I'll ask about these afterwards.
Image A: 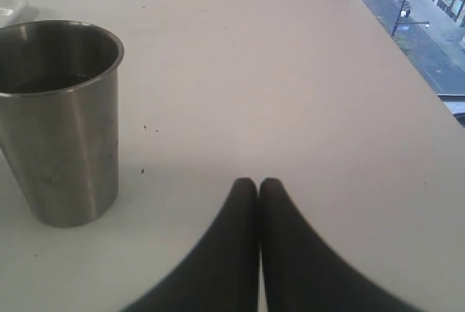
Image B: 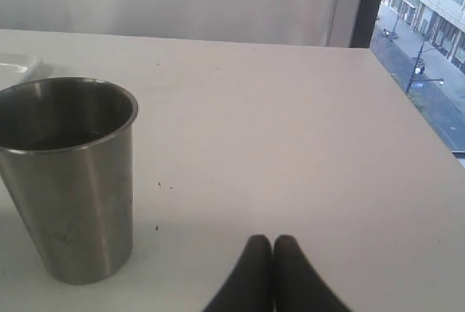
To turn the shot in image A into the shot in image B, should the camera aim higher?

Yes

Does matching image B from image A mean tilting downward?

No

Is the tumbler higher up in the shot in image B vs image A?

No

